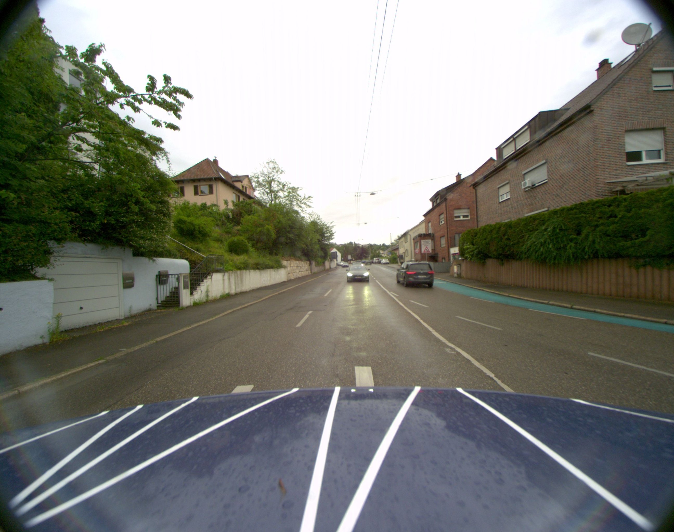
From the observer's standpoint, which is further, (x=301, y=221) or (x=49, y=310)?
(x=301, y=221)

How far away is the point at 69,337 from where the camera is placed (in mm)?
6609

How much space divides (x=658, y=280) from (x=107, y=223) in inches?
738

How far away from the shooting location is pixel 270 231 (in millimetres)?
19685

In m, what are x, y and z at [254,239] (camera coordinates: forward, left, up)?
(20.73, 7.36, 2.52)

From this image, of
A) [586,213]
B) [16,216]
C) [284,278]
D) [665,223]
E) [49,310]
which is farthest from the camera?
[284,278]

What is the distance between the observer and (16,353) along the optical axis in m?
4.99

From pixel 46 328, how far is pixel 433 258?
34335 mm

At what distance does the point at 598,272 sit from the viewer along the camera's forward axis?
389 inches

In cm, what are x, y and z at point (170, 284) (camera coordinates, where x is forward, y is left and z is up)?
(1074, 760, -71)

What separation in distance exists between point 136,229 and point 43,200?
269 cm

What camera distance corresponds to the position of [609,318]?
7220mm

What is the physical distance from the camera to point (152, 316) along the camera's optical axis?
923cm

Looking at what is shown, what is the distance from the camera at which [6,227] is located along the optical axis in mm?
4927

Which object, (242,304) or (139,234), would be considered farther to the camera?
(242,304)

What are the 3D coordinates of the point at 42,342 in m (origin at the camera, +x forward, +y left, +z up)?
(5.43, 6.79, -1.69)

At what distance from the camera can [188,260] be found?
13.0 metres

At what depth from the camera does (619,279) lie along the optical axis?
9337 millimetres

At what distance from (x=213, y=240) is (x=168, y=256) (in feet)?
13.7

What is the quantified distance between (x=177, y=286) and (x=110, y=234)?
3.80m

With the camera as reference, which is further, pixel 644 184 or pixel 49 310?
pixel 644 184

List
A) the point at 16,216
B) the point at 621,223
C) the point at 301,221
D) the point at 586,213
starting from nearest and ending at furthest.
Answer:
1. the point at 16,216
2. the point at 621,223
3. the point at 586,213
4. the point at 301,221

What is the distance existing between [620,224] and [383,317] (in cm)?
982
